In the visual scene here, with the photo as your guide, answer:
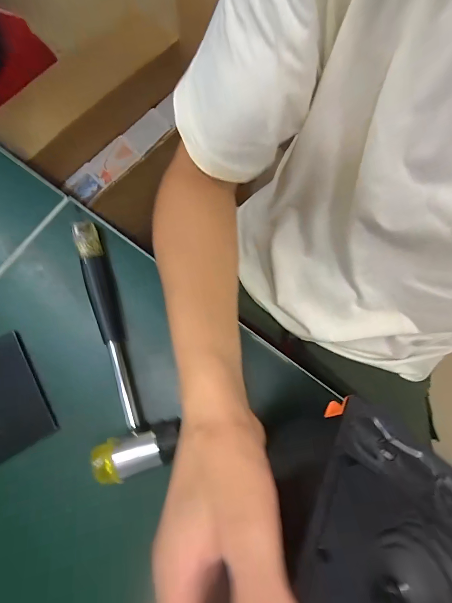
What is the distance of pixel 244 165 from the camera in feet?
0.960

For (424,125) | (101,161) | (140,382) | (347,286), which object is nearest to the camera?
(424,125)

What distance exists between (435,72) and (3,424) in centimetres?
43.7

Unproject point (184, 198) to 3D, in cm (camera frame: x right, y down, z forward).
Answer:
(-4.2, -10.0, 31.1)

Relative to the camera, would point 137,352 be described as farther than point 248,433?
Yes

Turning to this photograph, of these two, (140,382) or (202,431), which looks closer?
(202,431)

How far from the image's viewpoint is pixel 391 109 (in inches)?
9.12

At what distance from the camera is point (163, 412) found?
31.5 centimetres

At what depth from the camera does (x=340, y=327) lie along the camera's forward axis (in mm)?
472

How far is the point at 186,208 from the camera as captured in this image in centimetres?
31.1

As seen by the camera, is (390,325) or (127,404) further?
(390,325)

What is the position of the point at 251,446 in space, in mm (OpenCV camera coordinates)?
(12, 77, 176)

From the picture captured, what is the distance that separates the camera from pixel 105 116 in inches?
30.52

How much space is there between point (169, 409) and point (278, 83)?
0.952ft

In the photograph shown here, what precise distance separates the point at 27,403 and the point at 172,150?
423mm

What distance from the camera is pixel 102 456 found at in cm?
28.1

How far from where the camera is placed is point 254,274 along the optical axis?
0.506m

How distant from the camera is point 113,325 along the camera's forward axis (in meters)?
0.322

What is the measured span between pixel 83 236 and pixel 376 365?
0.449 m

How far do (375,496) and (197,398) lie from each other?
4.25 inches

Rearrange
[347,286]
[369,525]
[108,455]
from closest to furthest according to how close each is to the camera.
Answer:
[369,525], [108,455], [347,286]

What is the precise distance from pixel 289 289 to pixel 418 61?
0.302 meters

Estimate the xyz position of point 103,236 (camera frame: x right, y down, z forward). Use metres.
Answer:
(-0.134, -0.070, 0.341)
